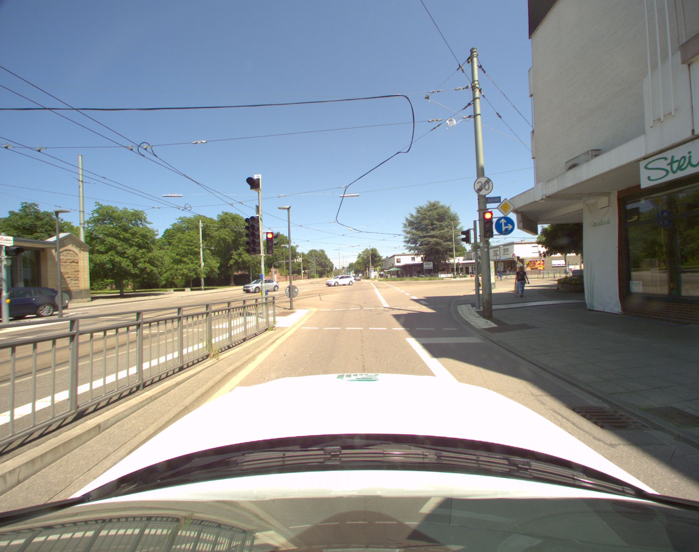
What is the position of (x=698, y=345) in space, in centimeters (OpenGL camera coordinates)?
(572, -116, -436)

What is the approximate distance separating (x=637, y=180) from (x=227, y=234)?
50173mm

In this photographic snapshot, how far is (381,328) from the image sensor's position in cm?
738

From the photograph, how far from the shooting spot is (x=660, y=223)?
6.98 metres

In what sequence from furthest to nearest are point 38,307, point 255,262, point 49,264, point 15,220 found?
point 255,262, point 15,220, point 49,264, point 38,307

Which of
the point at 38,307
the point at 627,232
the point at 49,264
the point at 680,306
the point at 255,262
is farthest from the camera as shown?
the point at 255,262

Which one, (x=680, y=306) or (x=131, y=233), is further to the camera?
(x=131, y=233)

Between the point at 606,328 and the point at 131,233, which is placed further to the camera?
the point at 131,233

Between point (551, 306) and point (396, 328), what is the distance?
612 cm

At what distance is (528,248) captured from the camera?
54540 millimetres

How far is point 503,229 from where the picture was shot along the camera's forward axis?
8.09 metres

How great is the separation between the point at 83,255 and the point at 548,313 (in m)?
31.0

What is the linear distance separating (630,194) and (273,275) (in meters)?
65.3

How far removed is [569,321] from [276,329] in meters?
7.80

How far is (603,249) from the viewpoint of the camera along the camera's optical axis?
7.32 m

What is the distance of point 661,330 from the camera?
5.28 meters

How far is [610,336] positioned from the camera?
17.2 feet

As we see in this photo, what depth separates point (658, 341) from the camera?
15.5 ft

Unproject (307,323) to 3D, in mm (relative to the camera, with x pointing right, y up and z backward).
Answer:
(-1522, -1586, -8506)

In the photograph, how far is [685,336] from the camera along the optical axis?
4.84m

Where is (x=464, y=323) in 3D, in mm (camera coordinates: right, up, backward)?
(3382, -1474, -8017)

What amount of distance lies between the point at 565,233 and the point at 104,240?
3591cm

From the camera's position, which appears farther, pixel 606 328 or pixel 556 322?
pixel 556 322
